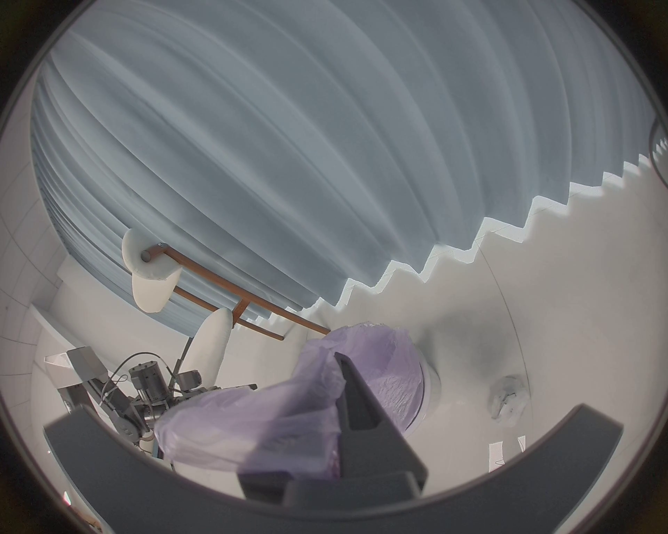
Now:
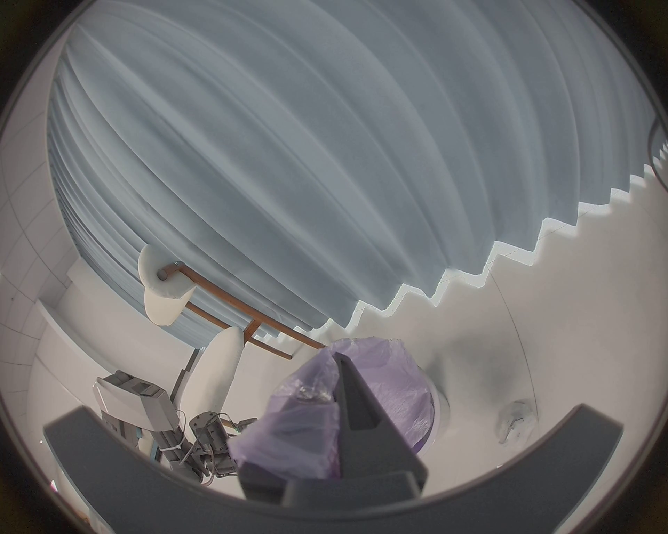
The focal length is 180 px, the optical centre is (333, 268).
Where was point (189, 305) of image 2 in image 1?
[177, 290]
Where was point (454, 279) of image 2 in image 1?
[443, 254]
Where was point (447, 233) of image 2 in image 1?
[436, 207]
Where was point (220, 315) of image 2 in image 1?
[208, 298]
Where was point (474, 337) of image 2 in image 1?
[464, 313]
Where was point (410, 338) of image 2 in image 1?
[399, 314]
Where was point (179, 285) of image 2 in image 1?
[164, 267]
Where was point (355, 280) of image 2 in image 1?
[344, 256]
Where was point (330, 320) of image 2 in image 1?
[320, 299]
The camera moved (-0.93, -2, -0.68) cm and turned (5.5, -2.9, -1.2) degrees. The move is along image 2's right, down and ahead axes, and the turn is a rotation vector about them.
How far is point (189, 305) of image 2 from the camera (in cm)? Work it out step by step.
In image 1: (177, 290)
Lens distortion: too large to triangulate
Estimated depth ~ 61.5 cm
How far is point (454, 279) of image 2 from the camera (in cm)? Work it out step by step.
In image 1: (443, 254)
Lens distortion: too large to triangulate
Estimated depth ~ 55.7 cm
